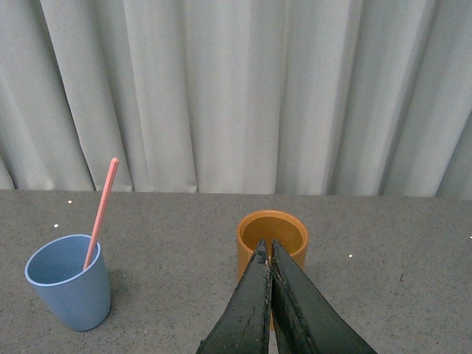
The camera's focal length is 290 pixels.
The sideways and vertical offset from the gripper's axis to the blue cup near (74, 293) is 18.5 centimeters to the left and 19.7 centimeters down.
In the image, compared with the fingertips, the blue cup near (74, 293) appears lower.
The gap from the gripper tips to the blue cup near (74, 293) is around 30.3 centimeters.
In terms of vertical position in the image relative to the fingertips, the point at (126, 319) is further down.
